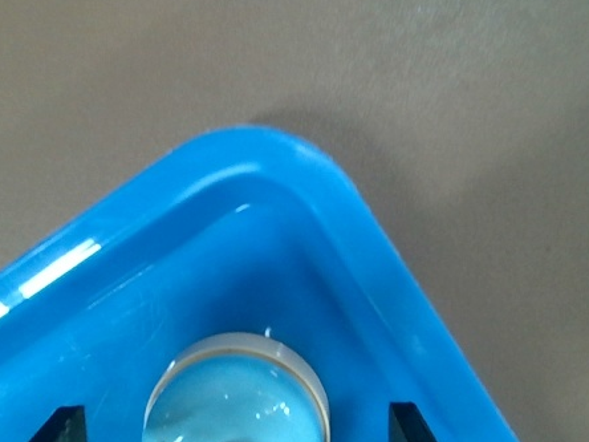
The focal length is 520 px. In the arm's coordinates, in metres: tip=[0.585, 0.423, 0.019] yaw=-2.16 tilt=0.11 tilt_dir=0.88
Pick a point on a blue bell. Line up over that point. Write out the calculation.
Blue bell: at (238, 441)
Going straight down, the gripper lands at: (237, 413)
Offset right in the picture ≈ 0.002 m
Offset up in the picture ≈ -0.003 m
Picture right, in the arm's axes = (cos(yaw), sin(yaw)) = (cos(-2.16), sin(-2.16)) = (-0.556, -0.831)
Picture up, in the arm's axes = (-sin(yaw), cos(yaw)) = (0.831, -0.556)
Move = offset right × picture right + offset up × picture up = 0.002 × (-0.556, -0.831) + (-0.003) × (0.831, -0.556) = (-0.004, 0.000) m
Target = tip + move = (0.585, 0.423) + (-0.004, 0.000) = (0.581, 0.423) m
Distance to move = √((-0.004)² + 0.000²) = 0.004 m
Lined up before the move (within 0.02 m)? 0.004 < 0.02, so yes
